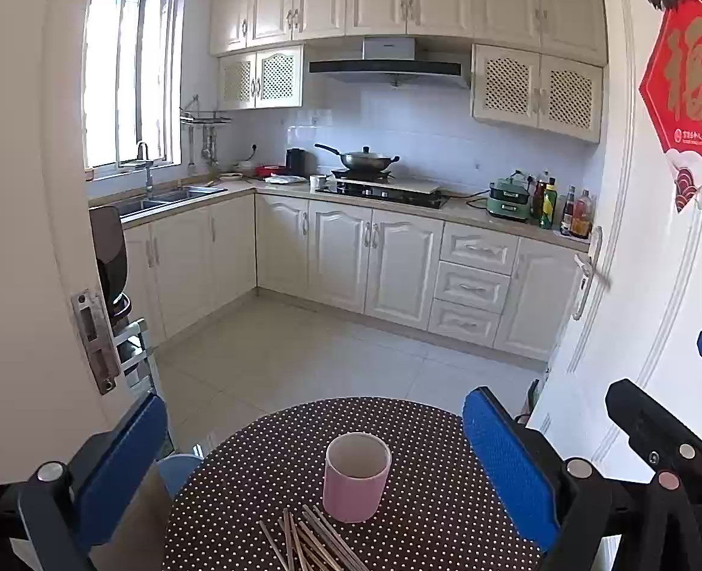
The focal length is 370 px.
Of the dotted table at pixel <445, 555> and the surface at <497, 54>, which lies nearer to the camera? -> the dotted table at pixel <445, 555>
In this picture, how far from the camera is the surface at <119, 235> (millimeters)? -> 762mm
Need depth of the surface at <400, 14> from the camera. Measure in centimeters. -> 159.7cm
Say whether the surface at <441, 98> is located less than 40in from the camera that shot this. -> no
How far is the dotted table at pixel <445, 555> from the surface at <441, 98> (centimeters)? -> 223.8cm
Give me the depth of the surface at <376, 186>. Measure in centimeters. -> 202.9cm
